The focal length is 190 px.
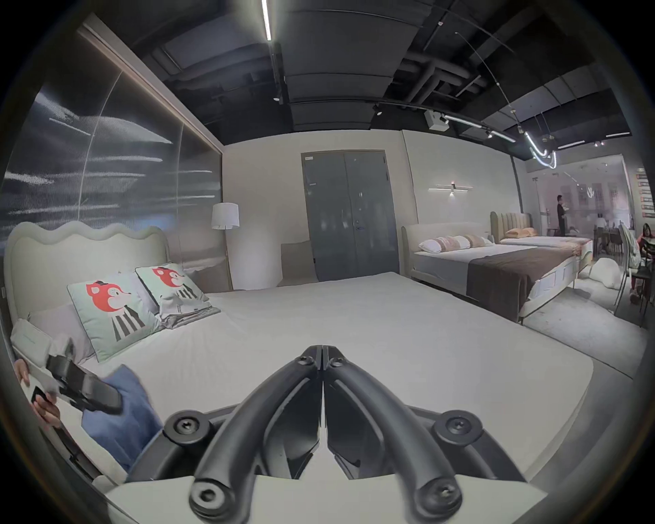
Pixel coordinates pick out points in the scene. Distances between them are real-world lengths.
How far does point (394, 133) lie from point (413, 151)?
485 mm

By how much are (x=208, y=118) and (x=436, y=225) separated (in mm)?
4754

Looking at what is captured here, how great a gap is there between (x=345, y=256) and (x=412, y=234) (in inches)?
45.35

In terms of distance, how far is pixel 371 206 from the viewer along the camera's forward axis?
3.021 metres

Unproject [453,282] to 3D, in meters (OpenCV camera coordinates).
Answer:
(1.401, 0.212, 1.856)

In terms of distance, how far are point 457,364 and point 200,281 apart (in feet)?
8.098

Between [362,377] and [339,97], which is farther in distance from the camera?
[339,97]

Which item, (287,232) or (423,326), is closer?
(423,326)

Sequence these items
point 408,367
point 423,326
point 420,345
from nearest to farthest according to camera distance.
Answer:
point 408,367, point 420,345, point 423,326

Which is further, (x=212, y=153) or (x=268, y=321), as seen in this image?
(x=212, y=153)

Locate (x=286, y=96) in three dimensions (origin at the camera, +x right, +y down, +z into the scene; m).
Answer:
(-0.547, -2.204, 1.898)

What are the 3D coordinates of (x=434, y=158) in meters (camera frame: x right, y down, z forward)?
(2.038, -1.990, 2.980)

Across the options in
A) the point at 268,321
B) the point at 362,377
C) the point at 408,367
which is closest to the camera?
the point at 362,377

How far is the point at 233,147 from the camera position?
275.2 cm

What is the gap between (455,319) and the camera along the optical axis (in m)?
0.561

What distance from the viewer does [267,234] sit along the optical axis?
2935 millimetres

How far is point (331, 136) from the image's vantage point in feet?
9.357

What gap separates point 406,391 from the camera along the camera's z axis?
314 millimetres

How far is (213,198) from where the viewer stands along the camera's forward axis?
2526 millimetres

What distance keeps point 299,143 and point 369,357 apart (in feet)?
10.899

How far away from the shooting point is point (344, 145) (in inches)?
113.57

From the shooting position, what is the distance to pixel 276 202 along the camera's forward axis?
9.528 ft

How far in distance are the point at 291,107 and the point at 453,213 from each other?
10.767 ft
